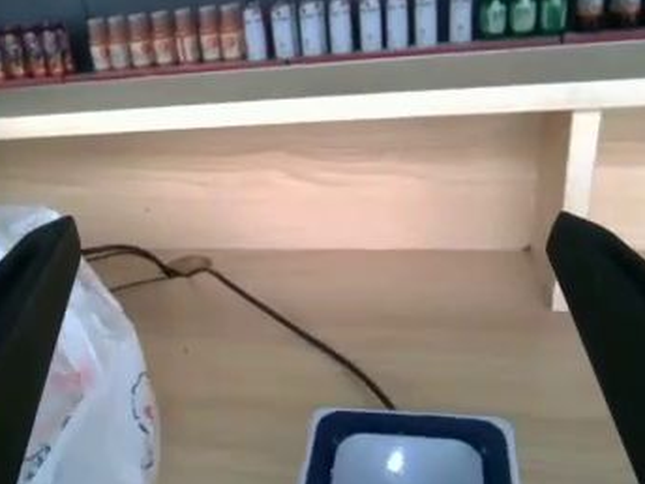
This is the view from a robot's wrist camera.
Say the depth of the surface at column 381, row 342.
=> 47 centimeters.
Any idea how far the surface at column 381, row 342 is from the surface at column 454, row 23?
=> Looks like 160 centimeters.
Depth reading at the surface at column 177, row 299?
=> About 55 centimeters from the camera.
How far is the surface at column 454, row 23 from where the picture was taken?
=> That's 186 centimeters.
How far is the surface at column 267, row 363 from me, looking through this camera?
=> 46 centimeters, roughly.
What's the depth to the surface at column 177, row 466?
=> The camera is 37 centimeters from the surface at column 177, row 466.
